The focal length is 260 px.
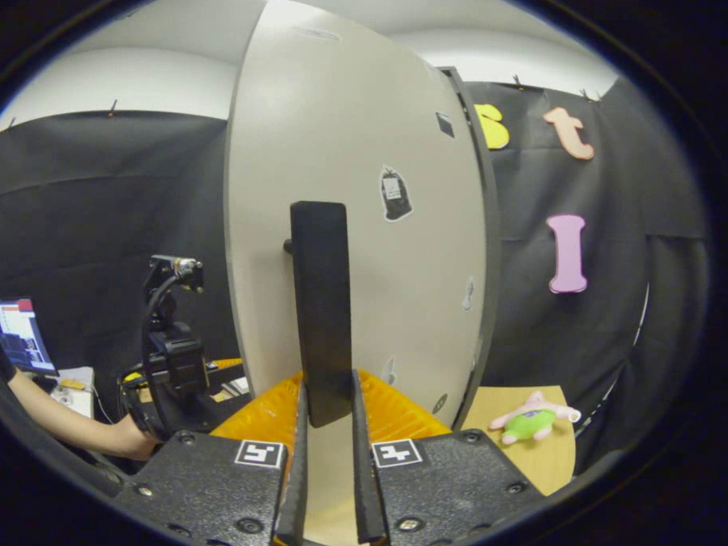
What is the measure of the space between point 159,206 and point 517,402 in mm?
1391

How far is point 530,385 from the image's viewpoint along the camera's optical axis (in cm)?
71.7

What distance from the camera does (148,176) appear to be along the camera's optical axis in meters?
0.638

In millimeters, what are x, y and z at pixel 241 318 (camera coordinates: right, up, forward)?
(-61, -26, 115)

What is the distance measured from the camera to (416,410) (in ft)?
0.312

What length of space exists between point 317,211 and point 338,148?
7.6cm

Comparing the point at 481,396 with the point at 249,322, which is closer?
the point at 249,322

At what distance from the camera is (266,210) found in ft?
0.399

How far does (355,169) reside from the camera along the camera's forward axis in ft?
0.533

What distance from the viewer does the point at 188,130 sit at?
740 millimetres

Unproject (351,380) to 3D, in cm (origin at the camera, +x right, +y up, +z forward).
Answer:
(-0.6, -6.8, 13.3)

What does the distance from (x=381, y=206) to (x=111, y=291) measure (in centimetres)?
97.5

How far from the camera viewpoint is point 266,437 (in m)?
0.073

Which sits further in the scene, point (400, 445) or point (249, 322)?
point (249, 322)

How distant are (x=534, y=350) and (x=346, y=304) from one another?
36.21 inches

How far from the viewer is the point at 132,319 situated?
23.64 inches

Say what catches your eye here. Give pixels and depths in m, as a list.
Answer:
- door handle (320, 308): 0.118 m

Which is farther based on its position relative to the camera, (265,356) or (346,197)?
(346,197)
